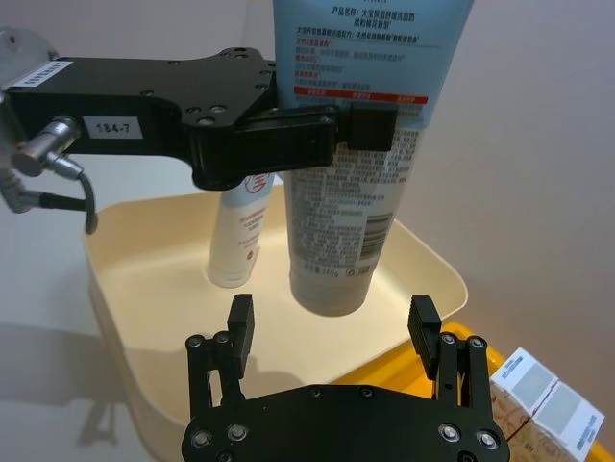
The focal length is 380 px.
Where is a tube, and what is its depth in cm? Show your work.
Pixel: (233, 250)
Edges: (216, 223), (260, 233)
Span in the image = sqrt((260 - 216)^2 + (233 - 223)^2) = 45 px
True span ≈ 4.7 cm
Distance = focal length * true span / span in the image = 380 * 4.7 / 45 = 39.7 cm
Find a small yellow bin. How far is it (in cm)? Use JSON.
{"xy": [398, 370], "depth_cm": 30.8}
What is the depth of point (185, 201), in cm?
41.6
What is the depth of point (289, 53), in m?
0.12
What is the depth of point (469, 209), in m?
0.41
